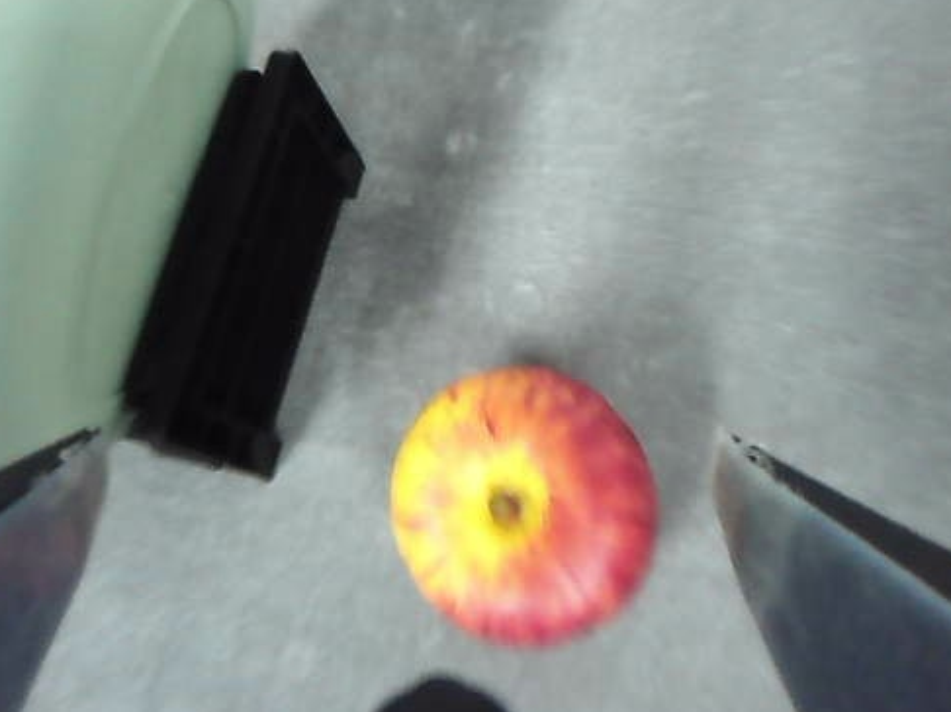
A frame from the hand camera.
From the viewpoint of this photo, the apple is 8.7 inches away.
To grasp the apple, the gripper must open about 2.6 inches.
